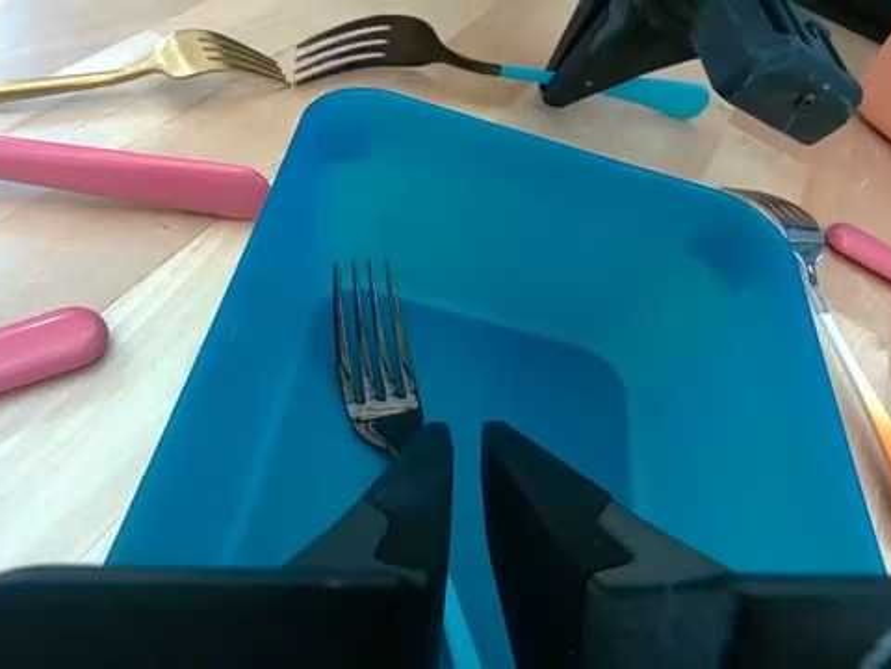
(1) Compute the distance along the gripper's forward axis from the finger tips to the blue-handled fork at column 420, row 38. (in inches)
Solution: 8.4 inches
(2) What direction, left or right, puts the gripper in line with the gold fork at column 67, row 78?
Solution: Left
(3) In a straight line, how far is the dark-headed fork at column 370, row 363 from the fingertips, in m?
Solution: 0.075 metres
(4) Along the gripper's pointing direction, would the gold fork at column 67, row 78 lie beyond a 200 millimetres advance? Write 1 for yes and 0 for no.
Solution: 0
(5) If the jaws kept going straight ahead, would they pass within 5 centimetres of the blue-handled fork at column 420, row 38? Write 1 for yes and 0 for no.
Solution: 0
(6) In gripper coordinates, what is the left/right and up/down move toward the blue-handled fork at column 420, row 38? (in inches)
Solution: 0.2 inches left, then 3.7 inches up
